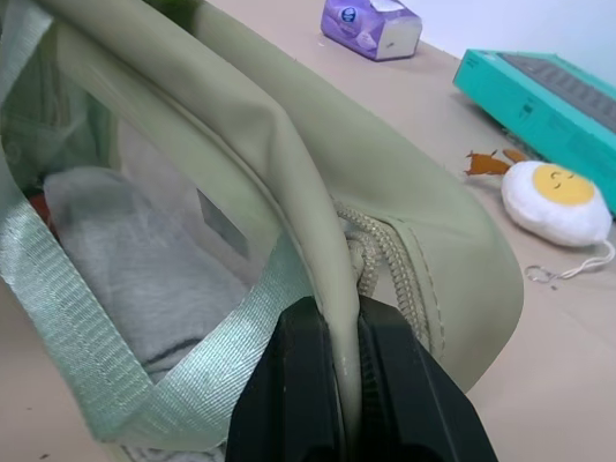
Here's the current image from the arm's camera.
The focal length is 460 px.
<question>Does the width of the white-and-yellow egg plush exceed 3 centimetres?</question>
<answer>Yes</answer>
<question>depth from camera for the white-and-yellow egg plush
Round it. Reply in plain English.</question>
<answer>The white-and-yellow egg plush appears at a camera distance of 35 centimetres.</answer>
